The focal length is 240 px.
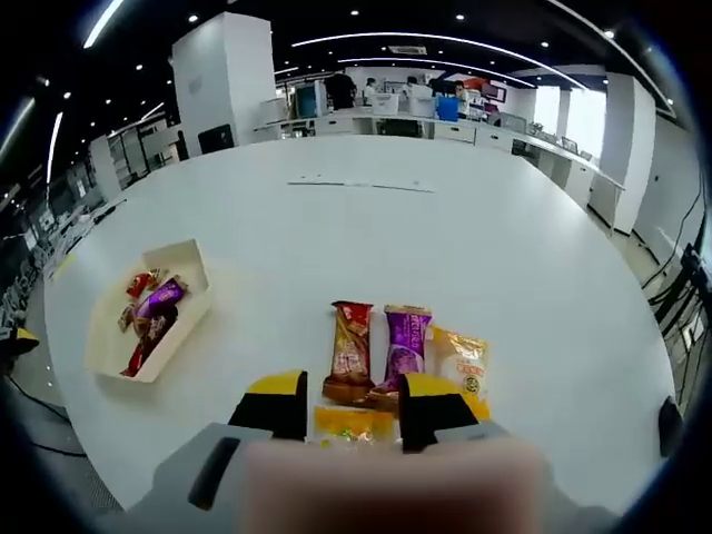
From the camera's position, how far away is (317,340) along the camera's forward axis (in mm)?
179

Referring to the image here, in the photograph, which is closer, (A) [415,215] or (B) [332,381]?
(B) [332,381]

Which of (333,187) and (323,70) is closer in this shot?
(333,187)

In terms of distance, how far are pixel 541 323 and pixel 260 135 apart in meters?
3.375

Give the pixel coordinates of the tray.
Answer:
(111, 356)

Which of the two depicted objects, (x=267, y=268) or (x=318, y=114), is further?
(x=318, y=114)

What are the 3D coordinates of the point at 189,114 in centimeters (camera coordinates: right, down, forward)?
(-218.7, -209.2, 203.7)

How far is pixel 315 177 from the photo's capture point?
465mm

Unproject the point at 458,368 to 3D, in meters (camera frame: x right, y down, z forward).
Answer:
(0.070, 0.066, 0.136)

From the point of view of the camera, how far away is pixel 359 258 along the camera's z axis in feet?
0.833

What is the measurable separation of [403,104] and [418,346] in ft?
8.231

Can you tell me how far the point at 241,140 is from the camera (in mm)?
2317

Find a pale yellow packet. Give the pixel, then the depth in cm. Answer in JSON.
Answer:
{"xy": [460, 363], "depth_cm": 13.9}

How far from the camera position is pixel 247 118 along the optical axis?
7.464 ft

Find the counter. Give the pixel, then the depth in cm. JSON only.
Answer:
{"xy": [446, 255], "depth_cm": 25.2}

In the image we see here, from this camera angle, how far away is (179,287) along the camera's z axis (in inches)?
8.24

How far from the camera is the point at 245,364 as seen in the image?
0.533ft

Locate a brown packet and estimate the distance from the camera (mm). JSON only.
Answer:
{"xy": [349, 352], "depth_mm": 156}

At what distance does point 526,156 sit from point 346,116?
242.9cm

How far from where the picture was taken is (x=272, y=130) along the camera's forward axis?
276.1 cm

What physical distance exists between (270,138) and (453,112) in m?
2.395

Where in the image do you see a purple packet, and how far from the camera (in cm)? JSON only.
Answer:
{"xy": [405, 347], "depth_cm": 15.2}
